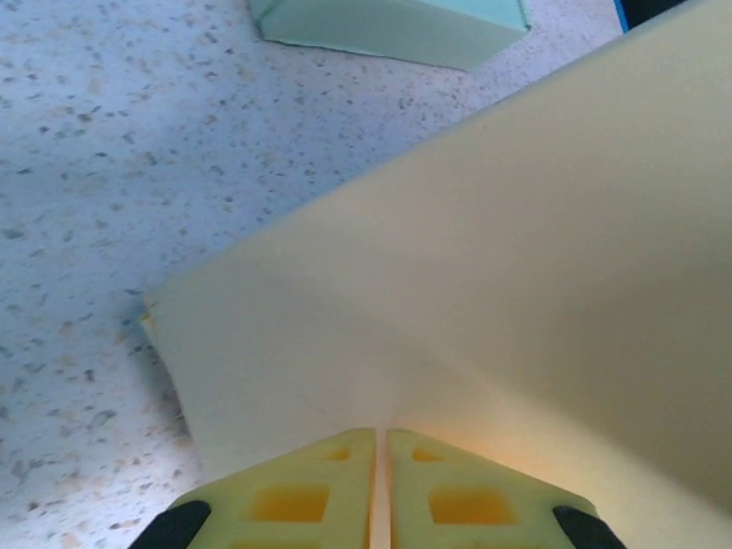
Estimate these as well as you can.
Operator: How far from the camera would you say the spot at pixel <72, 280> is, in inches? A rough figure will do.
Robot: Looks like 5 in.
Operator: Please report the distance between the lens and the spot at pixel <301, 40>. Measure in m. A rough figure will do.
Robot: The depth is 0.20 m.
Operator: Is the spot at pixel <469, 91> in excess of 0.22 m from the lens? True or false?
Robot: true
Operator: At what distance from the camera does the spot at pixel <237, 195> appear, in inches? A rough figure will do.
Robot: The depth is 7 in.
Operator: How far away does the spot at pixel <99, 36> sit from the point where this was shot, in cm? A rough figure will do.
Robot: Around 15 cm.
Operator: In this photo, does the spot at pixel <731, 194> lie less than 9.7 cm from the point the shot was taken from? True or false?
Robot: true
